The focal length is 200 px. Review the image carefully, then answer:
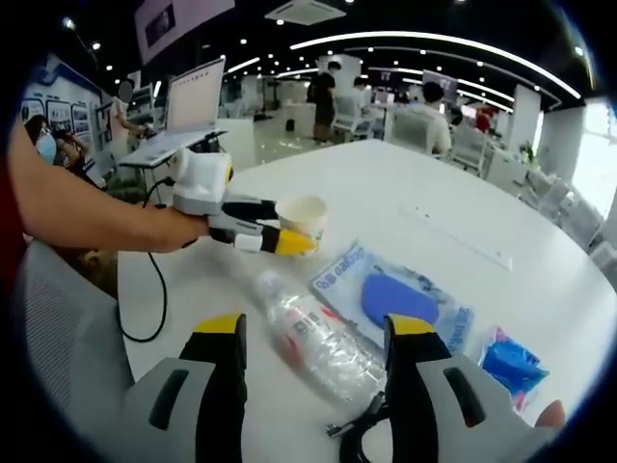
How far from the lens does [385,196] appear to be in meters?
0.478

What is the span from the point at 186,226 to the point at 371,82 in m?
3.685

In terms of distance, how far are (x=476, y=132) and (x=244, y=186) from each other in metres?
3.100

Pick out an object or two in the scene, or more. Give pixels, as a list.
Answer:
- small blue packet [511,363]

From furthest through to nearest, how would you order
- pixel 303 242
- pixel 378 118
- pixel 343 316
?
pixel 378 118
pixel 303 242
pixel 343 316

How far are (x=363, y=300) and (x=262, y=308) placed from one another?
12.6cm

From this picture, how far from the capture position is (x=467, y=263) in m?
0.289

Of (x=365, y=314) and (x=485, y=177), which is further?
(x=485, y=177)

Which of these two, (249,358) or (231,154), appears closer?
(249,358)

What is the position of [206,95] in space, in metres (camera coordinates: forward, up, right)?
(0.479, 0.416, -0.335)

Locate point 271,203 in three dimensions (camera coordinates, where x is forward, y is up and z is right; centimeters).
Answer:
(31.3, 3.8, -6.6)

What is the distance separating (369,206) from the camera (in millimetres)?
433

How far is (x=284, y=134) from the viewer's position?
4514mm

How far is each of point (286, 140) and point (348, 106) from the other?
1899 mm

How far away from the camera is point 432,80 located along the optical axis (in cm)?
203.5

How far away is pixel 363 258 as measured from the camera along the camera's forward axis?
0.293 meters

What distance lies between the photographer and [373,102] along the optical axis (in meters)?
2.925

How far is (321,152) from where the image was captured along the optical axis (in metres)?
0.760
